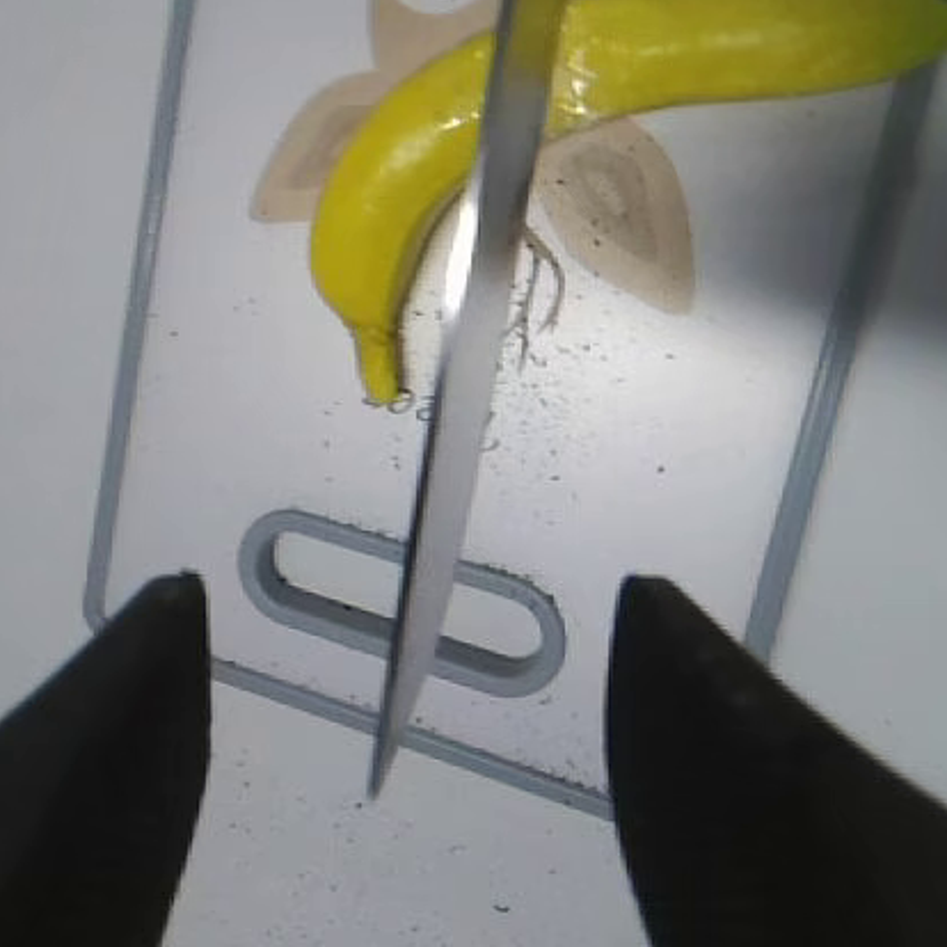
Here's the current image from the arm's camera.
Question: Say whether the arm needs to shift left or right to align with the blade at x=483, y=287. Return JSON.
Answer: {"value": "right"}

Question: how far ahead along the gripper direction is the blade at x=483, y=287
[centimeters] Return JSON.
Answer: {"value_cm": 22.3}

